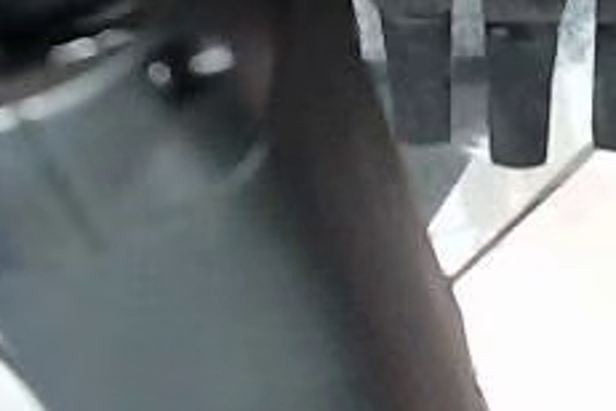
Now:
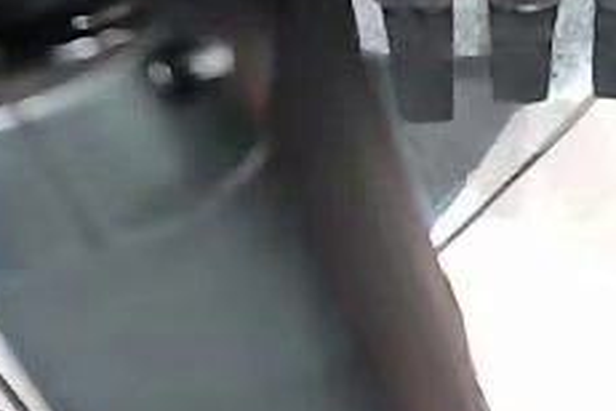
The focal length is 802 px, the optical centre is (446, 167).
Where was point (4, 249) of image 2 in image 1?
on the gripper
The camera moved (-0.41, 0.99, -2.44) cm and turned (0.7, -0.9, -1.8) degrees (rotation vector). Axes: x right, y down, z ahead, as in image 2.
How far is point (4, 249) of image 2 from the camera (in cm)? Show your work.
Same point in image 1: it moves with the camera, so can't triangulate
Estimated depth ~ 4.8 cm
